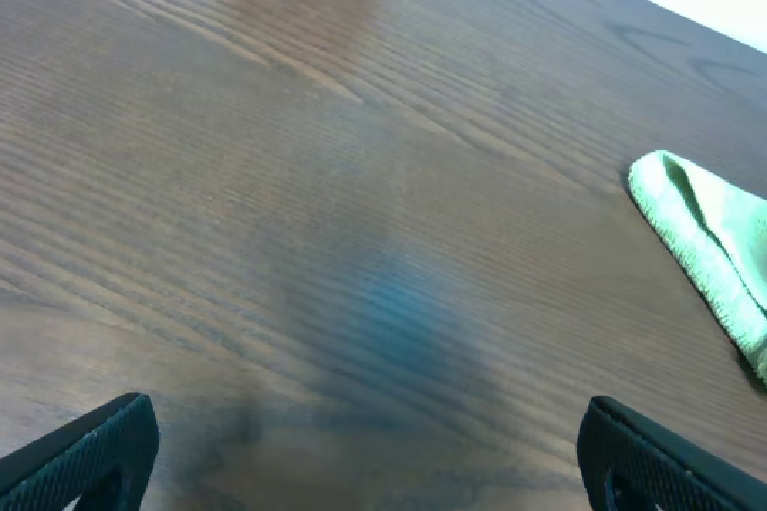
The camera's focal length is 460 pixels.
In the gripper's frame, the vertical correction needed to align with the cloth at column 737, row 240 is 5 cm down.
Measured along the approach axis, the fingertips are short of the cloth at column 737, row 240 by 20 cm.
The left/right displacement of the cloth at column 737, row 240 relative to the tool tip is 25 cm to the right.
